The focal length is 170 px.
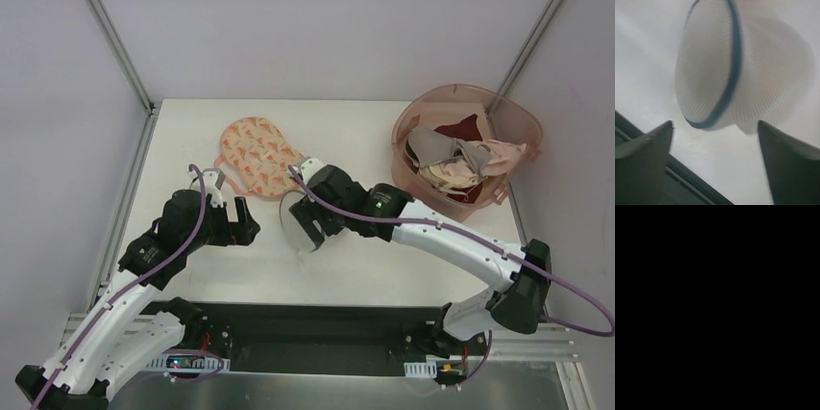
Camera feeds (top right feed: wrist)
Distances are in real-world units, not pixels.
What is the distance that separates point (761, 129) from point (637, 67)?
0.27 meters

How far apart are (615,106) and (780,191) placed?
1.077 feet

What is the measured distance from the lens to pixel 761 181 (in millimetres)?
371

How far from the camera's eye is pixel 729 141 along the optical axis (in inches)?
13.79

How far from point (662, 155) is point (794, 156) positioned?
0.279 ft

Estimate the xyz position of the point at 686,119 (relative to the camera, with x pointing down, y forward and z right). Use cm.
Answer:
(3.4, 33.5, -6.3)

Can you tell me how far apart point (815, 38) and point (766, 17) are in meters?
0.11

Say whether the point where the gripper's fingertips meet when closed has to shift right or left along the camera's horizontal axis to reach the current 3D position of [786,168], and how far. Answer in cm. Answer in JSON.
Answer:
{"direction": "right", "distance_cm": 3.9}

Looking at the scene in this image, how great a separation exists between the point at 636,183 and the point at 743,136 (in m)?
0.29

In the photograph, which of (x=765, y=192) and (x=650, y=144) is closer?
(x=650, y=144)

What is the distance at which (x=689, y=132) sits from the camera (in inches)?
13.40

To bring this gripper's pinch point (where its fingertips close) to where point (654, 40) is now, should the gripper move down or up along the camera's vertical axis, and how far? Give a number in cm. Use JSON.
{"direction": "up", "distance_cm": 13.4}

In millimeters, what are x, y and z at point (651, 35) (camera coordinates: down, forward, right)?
(-124, 306, -122)

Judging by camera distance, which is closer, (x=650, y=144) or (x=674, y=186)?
(x=650, y=144)

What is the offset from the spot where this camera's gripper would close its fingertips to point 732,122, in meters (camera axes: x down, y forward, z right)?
(0.022, 0.196, 0.033)

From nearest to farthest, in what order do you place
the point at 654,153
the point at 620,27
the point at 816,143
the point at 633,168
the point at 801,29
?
the point at 633,168, the point at 654,153, the point at 620,27, the point at 801,29, the point at 816,143

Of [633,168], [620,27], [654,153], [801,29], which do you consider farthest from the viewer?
[801,29]

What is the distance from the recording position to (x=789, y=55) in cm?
33.5

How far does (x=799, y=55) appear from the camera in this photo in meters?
0.34

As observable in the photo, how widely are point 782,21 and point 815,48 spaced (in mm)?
89

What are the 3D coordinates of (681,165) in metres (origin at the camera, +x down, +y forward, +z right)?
(0.133, 0.350, -0.077)

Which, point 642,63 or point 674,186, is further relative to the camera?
point 674,186

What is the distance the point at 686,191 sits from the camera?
0.36 meters

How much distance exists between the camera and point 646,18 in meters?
0.30

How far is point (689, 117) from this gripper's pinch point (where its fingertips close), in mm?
193

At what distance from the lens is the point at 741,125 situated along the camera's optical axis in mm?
348

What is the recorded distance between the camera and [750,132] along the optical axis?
351mm
